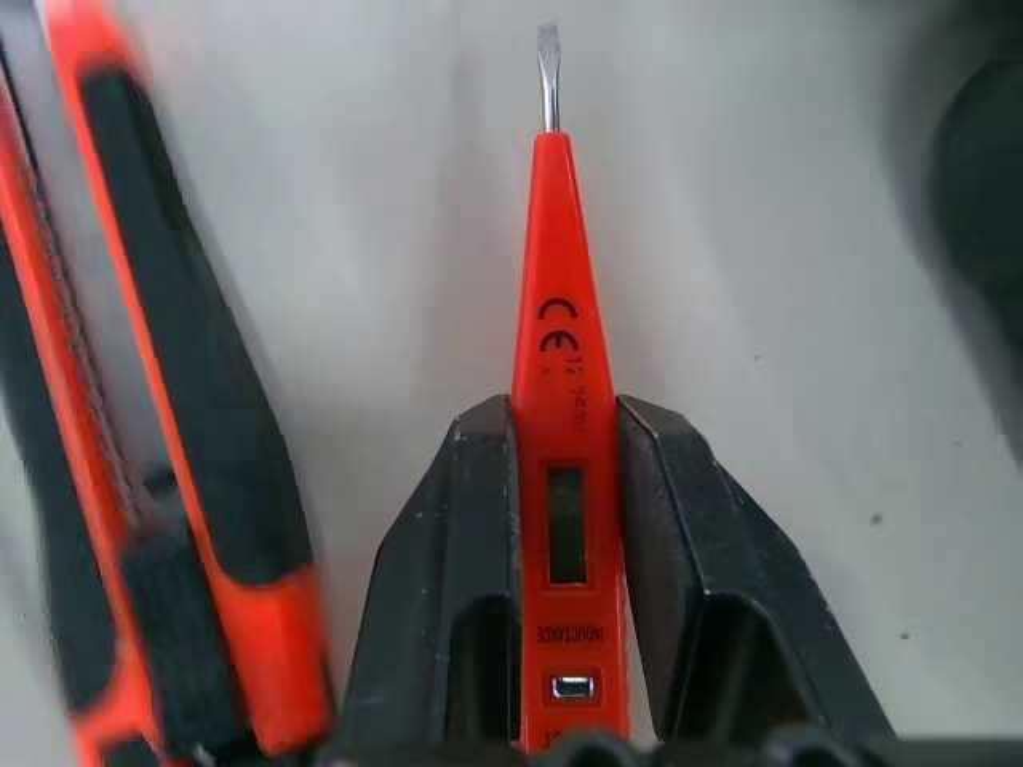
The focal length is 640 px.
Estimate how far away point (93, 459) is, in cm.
8.9
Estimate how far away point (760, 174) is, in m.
0.11
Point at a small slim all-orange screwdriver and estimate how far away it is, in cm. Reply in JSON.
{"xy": [553, 366], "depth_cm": 8.9}
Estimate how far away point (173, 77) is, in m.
0.10
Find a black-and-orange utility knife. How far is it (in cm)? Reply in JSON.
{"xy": [152, 400], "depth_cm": 9.4}
